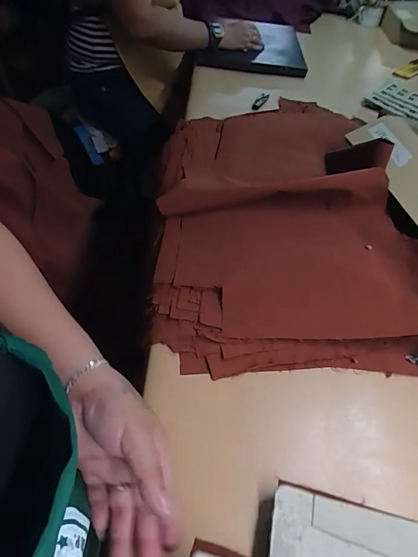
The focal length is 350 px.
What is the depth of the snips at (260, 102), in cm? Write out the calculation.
Opposite edges: (251, 109), (268, 93)
Physical size: about 5.4 cm
Size in the image = sqrt((268 - 251)^2 + (109 - 93)^2) = 23 px
Depth = focal length * physical size / size in the image = 350 * 5.4 / 23 = 82.2 cm
